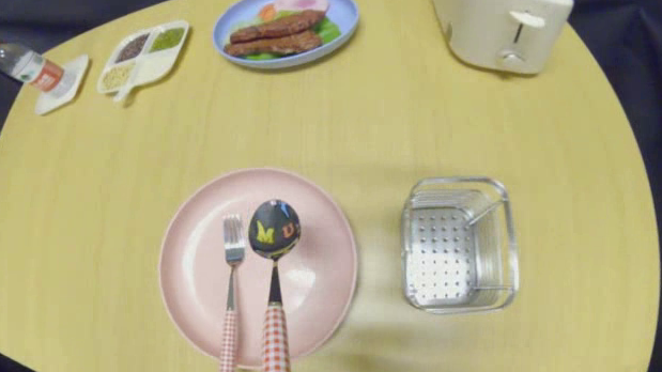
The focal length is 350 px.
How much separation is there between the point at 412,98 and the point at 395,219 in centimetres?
17.1

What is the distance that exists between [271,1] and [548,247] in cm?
53.8

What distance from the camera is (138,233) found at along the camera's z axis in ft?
1.167

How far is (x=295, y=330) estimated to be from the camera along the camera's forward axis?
286mm

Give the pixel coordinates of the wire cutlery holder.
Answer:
[458,244]

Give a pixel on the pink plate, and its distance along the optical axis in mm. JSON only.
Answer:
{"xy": [196, 276], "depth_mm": 321}

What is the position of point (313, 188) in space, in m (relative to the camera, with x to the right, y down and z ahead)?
(-0.016, 0.003, 0.329)

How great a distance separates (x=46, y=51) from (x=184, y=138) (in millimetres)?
729

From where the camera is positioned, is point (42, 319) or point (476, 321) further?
point (42, 319)

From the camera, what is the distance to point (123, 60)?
1.576 ft

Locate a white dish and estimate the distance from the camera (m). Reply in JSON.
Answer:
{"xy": [73, 79], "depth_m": 0.484}

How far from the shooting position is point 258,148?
1.255 ft

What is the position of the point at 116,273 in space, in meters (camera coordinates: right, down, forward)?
(-0.254, 0.109, 0.338)

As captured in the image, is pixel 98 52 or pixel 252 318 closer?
pixel 252 318

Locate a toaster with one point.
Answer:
[495,9]

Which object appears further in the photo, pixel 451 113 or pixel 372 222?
pixel 451 113

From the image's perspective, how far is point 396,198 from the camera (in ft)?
1.108

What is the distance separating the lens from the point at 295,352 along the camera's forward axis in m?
0.268

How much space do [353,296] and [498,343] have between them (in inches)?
6.05

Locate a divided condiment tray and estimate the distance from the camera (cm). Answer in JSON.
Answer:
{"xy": [145, 56], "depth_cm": 47.1}

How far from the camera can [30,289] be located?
342 millimetres

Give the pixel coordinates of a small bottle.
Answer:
(21, 64)

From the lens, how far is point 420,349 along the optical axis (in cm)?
27.2
